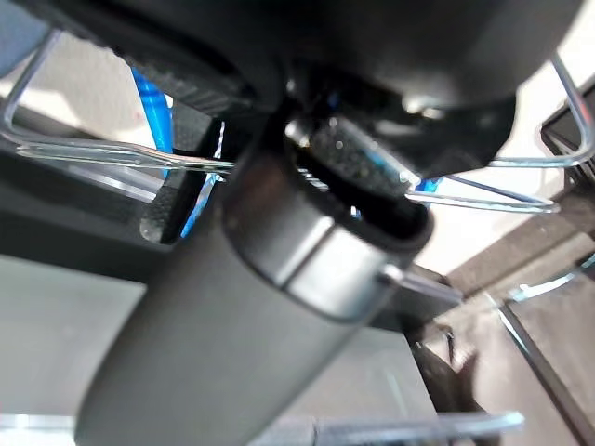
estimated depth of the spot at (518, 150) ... 0.801 m
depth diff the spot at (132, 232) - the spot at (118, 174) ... 0.105 m
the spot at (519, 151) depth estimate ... 0.804 m
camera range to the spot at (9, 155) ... 0.480 m
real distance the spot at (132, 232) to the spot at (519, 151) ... 1.051 m
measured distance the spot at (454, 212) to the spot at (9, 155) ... 1.170 m
